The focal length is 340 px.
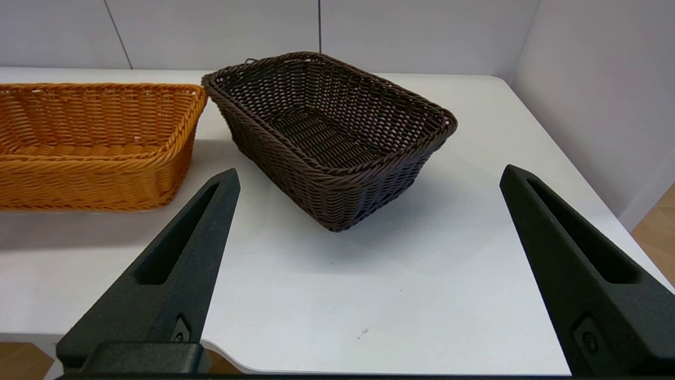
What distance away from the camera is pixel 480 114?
2.091ft

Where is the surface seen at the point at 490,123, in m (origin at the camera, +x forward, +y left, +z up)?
(0.608, -0.273, 0.123)

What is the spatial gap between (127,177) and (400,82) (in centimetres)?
58.2

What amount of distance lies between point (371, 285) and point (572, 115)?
47.9 centimetres

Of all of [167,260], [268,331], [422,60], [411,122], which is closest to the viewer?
[167,260]

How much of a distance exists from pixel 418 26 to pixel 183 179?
553 mm

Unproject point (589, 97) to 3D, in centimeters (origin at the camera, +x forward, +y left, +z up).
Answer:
(52.9, -39.4, 14.8)

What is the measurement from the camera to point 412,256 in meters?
0.37

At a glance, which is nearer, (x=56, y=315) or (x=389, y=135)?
(x=56, y=315)

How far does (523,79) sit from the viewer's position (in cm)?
71.8

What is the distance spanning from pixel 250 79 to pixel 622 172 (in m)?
0.55

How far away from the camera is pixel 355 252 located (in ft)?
1.22

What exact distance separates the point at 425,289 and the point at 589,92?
44.2 cm

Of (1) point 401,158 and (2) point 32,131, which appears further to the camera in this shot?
(2) point 32,131

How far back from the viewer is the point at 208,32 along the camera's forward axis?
0.71 m

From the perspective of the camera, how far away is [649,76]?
430 mm

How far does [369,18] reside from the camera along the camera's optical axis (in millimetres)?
694

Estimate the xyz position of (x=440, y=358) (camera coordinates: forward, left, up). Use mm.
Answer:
(282, -85, -139)

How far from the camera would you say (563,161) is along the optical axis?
51.4 centimetres

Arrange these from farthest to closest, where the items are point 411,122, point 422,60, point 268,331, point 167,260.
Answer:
point 422,60 > point 411,122 > point 268,331 > point 167,260

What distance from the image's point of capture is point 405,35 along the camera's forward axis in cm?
71.5

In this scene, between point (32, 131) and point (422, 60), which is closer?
point (32, 131)

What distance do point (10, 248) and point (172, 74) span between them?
1.631 feet
